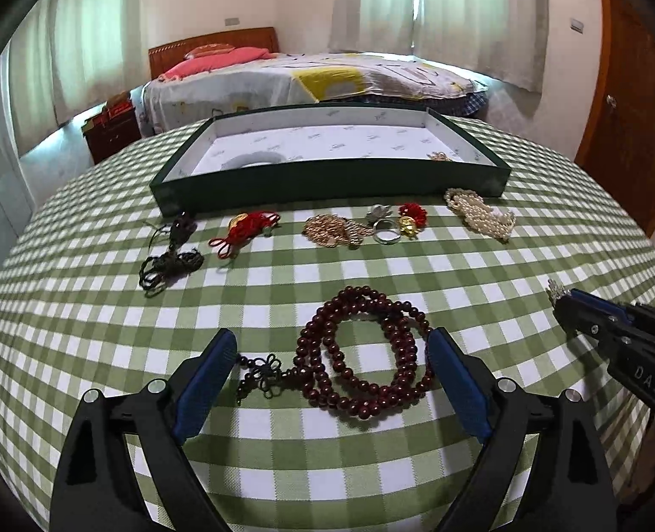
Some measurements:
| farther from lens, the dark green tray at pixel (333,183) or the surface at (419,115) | The surface at (419,115). |
